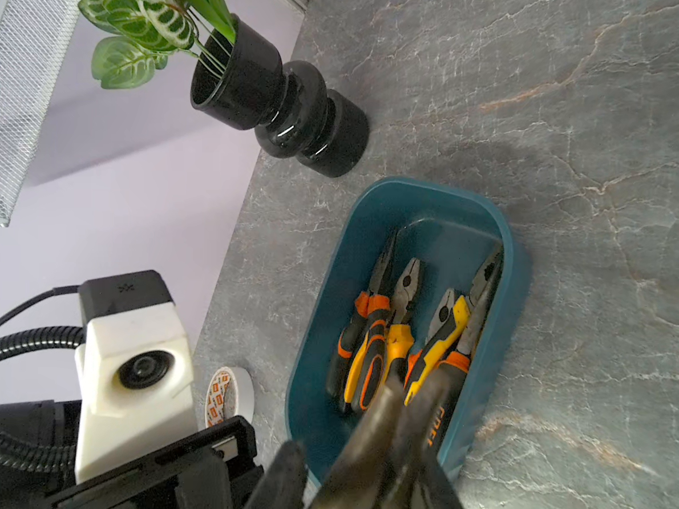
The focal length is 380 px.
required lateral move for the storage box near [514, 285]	Right.
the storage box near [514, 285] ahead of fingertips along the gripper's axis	155 mm.
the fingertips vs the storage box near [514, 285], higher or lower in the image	Lower.
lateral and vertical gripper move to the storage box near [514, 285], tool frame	Right by 106 mm and down by 46 mm.
